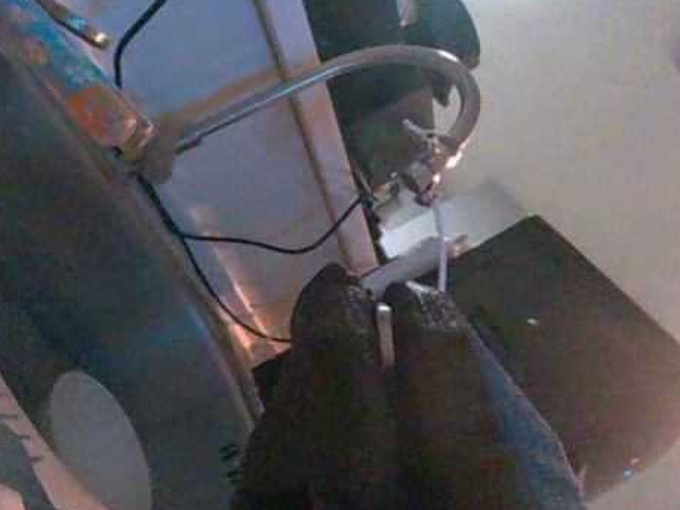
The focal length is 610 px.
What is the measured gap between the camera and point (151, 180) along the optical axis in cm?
51.3

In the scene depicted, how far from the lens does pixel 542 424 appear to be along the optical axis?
0.226ft

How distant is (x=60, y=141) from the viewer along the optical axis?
0.492 metres

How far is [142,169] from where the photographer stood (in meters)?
0.508

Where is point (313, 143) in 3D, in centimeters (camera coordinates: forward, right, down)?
(69.1, -3.1, -12.9)

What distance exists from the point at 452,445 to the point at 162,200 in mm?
673

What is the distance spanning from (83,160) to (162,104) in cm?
10.8

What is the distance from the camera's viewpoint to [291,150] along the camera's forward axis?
714 millimetres

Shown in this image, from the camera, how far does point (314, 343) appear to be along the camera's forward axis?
2.95 inches

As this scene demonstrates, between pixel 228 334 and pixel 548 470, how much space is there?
68.7cm

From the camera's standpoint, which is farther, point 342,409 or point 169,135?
point 169,135

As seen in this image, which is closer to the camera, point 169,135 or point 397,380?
point 397,380

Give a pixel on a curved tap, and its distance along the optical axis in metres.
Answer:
(384, 55), 0.541 metres

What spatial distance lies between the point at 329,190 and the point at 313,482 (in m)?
0.701

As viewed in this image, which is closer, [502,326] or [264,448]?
[264,448]

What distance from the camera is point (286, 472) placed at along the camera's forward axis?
63 mm

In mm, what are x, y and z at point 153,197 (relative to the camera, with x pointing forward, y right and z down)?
(677, -213, -65)

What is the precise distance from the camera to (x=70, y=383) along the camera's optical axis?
55.0 centimetres
